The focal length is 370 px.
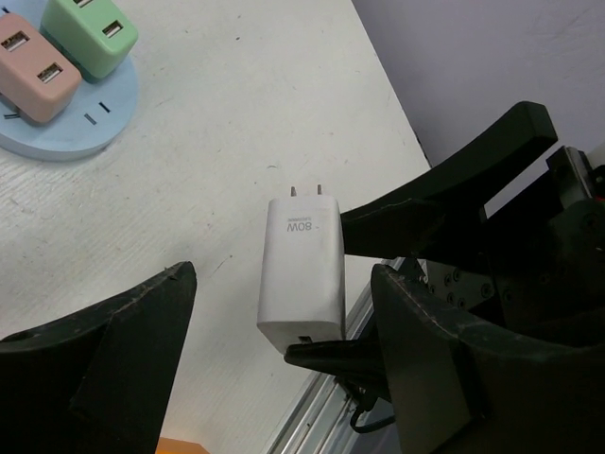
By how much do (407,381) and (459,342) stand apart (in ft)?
0.117

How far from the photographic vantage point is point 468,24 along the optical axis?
45.1 centimetres

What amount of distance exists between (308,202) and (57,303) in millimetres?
194

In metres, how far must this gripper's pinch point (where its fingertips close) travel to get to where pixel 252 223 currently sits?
0.202

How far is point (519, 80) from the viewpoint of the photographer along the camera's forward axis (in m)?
0.463

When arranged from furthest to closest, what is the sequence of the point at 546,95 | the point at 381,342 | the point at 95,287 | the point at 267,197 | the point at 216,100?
the point at 546,95, the point at 267,197, the point at 216,100, the point at 95,287, the point at 381,342

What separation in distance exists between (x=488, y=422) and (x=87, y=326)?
0.272ft

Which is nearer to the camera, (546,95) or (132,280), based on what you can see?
(132,280)

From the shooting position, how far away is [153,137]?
0.290 m

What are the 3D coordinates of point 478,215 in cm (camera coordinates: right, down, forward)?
(8.6, -0.7, 17.3)

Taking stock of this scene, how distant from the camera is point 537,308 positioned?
0.132 metres

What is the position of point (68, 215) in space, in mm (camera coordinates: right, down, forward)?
(-154, -10, 250)

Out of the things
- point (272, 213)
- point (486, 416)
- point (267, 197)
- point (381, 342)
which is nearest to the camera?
point (486, 416)

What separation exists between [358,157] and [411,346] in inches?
14.71

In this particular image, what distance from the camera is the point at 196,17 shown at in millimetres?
317

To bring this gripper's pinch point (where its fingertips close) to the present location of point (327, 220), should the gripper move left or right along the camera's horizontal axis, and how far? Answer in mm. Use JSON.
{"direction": "right", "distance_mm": 18}

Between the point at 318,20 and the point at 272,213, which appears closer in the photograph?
the point at 272,213

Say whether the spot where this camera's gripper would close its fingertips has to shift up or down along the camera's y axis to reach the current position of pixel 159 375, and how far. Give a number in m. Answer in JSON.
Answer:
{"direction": "down", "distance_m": 0.028}

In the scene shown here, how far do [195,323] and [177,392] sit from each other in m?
0.055

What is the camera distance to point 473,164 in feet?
0.495

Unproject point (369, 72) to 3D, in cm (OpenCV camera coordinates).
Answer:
(9.4, -20.1, 46.9)

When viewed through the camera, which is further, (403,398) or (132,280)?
(132,280)

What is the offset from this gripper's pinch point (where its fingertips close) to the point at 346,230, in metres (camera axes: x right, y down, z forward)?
(0.030, -0.017, 0.033)

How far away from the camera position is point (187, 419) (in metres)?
0.298

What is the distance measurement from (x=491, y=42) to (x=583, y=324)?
461 millimetres

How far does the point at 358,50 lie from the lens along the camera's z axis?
18.05 inches

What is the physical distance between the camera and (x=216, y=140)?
1.068 feet
